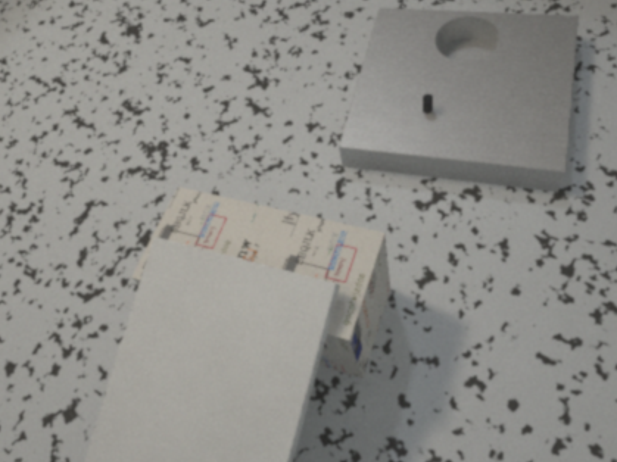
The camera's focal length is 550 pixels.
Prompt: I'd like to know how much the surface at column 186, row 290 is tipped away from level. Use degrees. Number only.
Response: 17

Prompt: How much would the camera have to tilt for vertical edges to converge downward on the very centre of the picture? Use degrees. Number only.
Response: 31

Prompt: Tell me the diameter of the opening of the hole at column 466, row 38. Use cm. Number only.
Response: 4

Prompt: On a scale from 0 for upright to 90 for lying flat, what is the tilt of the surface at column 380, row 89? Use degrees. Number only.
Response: 90

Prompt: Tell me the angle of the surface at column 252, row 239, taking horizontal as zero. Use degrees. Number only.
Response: 0

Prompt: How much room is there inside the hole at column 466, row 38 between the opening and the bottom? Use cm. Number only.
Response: 2

